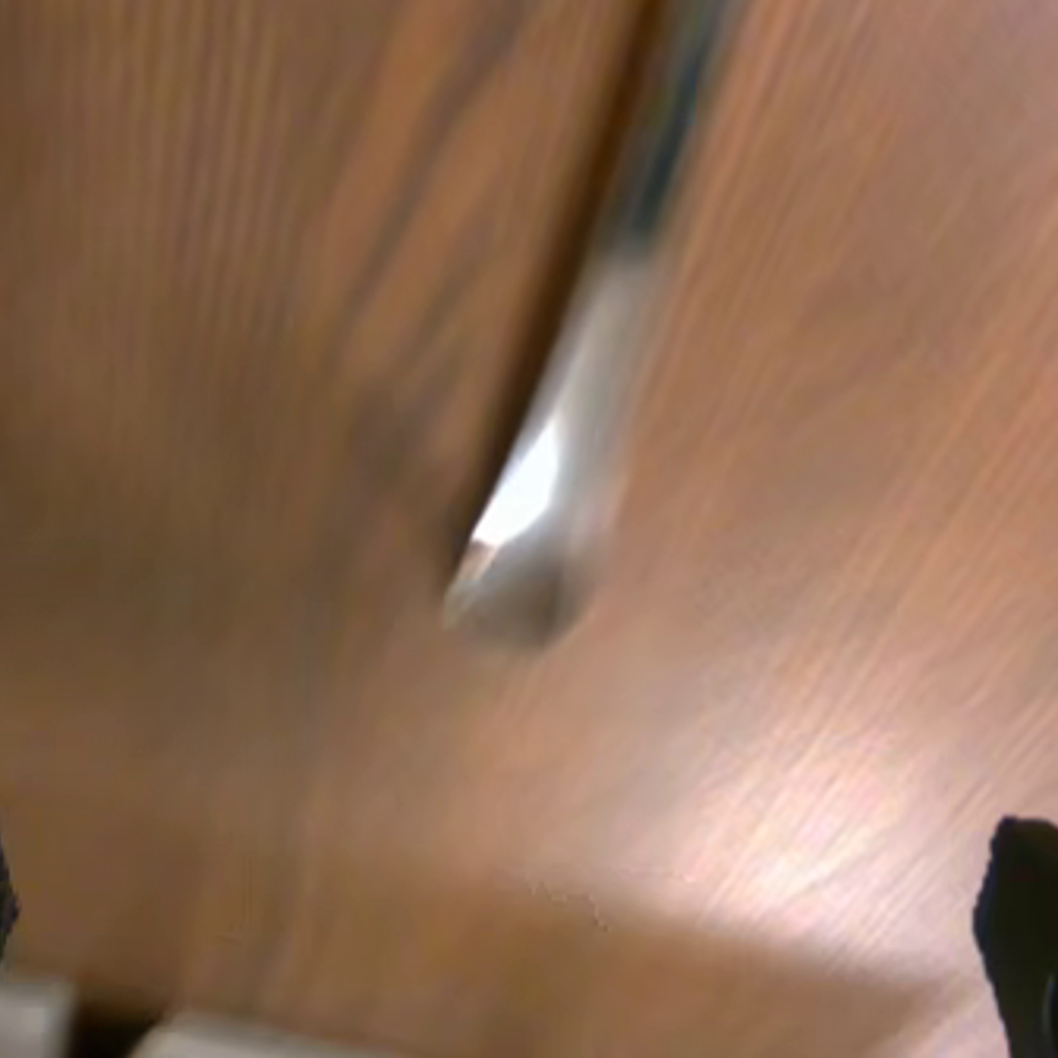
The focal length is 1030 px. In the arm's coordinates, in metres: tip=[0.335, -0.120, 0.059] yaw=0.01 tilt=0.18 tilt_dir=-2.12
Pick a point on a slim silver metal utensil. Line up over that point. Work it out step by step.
Slim silver metal utensil: pixel (546, 517)
Going straight down, the gripper lands at: (532, 471)
Gap right in the picture: about 0.003 m
Gap up in the picture: about -0.008 m
Picture right, in the arm's axes = (cos(yaw), sin(yaw)) = (cos(0.01), sin(0.01)) = (1.000, 0.010)
Picture up, in the arm's axes = (-sin(yaw), cos(yaw)) = (-0.010, 1.000)
Move = gap right * picture right + gap up * picture up = 0.003 * (1.000, 0.010) + (-0.008) * (-0.010, 1.000) = (0.003, -0.008) m
Goal = tip + move = (0.335, -0.120) + (0.003, -0.008) = (0.338, -0.128) m
Distance to move = sqrt(0.003^2 + (-0.008)^2) = 0.009 m
Lined up before moving (within 0.02 m)? 0.009 < 0.02, so yes
